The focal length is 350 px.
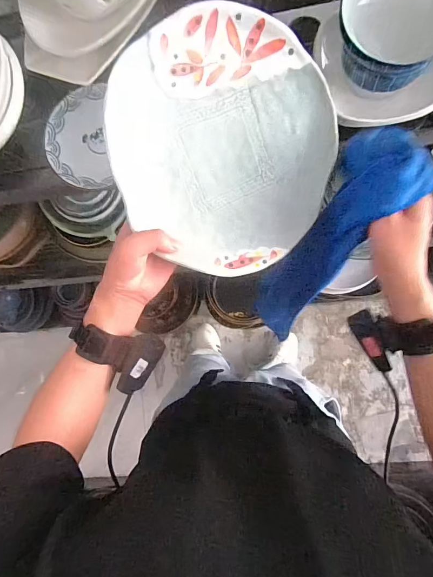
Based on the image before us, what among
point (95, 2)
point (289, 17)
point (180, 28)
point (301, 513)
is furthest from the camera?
point (289, 17)

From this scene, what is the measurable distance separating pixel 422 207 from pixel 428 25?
0.27m

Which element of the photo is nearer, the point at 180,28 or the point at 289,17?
the point at 180,28

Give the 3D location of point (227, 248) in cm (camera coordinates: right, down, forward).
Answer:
(1.3, -4.5, 39.1)

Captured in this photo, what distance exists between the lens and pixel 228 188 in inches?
15.08

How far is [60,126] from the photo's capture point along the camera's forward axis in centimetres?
57.1

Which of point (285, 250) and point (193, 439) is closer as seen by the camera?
point (193, 439)

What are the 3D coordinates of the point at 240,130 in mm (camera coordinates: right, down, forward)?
(26, -168, 374)

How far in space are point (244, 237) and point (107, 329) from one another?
182mm

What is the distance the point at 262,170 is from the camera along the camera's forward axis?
15.34 inches

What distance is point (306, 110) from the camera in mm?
381

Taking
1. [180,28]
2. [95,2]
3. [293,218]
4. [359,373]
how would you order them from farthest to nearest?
[359,373] → [95,2] → [293,218] → [180,28]

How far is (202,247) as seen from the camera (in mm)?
381

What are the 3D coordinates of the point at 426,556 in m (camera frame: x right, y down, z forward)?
(0.137, 0.175, 0.227)

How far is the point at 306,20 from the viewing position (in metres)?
0.62

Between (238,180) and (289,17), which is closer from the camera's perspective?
(238,180)

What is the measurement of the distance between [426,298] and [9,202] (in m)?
0.83

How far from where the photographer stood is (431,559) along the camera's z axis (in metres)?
0.23

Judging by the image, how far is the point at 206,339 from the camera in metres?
1.41

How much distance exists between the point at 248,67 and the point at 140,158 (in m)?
0.14

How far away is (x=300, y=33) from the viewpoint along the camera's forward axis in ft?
2.05

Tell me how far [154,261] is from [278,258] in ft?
0.45

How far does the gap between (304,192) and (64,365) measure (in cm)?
33.1
